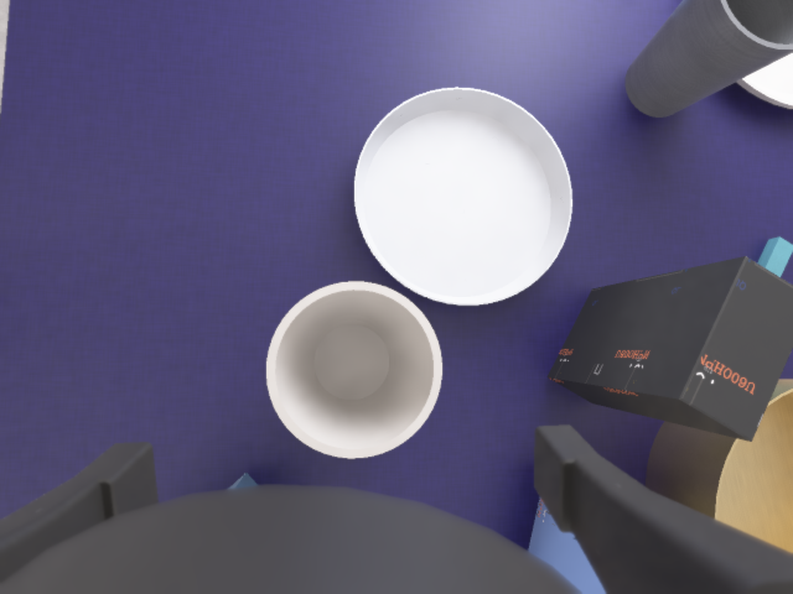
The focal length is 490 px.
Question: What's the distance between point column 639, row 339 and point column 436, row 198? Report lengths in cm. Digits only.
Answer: 15.6

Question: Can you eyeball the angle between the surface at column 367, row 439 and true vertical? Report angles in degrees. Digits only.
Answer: 7

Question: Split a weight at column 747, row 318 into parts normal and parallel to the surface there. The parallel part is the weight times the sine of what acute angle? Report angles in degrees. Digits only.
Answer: 0

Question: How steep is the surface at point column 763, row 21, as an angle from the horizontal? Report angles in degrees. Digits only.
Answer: 84

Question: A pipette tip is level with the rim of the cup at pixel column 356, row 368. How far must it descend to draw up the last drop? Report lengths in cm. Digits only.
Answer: 7.9

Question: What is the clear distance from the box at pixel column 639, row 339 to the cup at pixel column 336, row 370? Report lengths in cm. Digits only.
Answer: 9.0

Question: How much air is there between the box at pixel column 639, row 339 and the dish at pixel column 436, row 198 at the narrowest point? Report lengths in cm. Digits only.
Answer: 4.0

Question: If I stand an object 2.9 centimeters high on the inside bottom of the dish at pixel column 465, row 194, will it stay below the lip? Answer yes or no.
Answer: no

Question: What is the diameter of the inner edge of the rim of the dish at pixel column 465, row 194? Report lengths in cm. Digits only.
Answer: 14.3

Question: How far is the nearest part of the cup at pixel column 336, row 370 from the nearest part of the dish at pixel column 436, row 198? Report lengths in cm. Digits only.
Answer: 2.4

